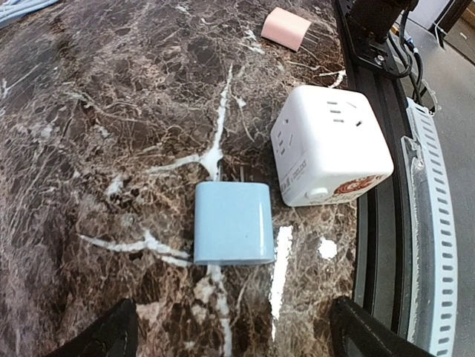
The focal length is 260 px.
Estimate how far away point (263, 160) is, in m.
0.178
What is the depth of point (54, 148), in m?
0.156
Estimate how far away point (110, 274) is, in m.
0.131
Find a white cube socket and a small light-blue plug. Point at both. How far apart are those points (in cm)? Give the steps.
White cube socket: pixel (330, 145), depth ≈ 12.2 cm
Small light-blue plug: pixel (232, 223), depth ≈ 12.8 cm
Difference across the image ≈ 6.3 cm
Depth difference = 12.8 - 12.2 = 0.6 cm
Straight-line distance = √(difference across the image² + depth difference²) = √(6.3² + 0.6²) = 6.3 cm
